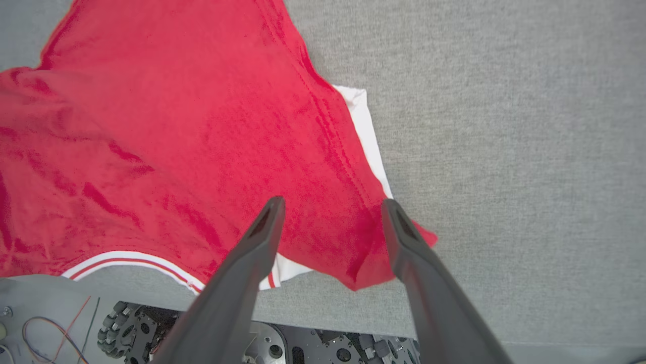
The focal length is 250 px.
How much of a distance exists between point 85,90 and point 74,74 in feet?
0.06

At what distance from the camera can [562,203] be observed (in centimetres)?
13.9

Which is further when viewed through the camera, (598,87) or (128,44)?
(128,44)

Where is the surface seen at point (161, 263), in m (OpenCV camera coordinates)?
(-0.125, 0.065, 0.191)

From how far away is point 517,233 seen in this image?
146mm

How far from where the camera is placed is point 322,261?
0.17 meters

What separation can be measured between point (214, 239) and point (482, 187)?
0.585ft

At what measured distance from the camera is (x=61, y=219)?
20.4cm

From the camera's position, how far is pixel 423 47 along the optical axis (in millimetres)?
142

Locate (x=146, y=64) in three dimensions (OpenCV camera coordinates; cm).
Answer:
(-12.2, -8.0, 16.9)

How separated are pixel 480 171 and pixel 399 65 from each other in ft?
0.26

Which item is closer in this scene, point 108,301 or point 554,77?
point 554,77

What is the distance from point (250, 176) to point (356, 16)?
11.9cm

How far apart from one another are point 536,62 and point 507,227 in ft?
0.31

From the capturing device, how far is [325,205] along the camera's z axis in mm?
161

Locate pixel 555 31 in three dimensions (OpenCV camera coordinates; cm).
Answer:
(12.8, -8.1, 12.8)

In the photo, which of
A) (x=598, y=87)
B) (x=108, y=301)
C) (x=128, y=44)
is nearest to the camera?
(x=598, y=87)

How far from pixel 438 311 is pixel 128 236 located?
223mm

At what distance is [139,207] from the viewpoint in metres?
0.18

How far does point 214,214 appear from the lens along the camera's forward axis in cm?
17.5

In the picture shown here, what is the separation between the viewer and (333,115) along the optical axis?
15.2 cm

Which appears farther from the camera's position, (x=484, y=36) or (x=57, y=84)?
(x=57, y=84)

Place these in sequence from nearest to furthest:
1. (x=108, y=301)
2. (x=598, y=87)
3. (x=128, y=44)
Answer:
(x=598, y=87) < (x=128, y=44) < (x=108, y=301)
